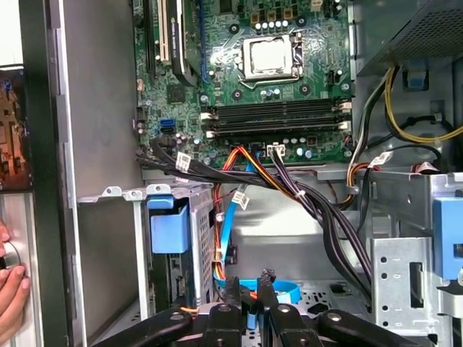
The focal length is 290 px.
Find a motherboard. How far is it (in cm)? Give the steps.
Pixel: (251, 74)
Opposite edges: (137, 83), (350, 83)
Size in the image = 350 - 137 = 213 px
Real size ≈ 24.1 cm
Depth = focal length × real size / size in the image = 290 × 24.1 / 213 = 32.8 cm
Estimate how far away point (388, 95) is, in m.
0.281
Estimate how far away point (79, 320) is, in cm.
19.4
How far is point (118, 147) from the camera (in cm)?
29.7
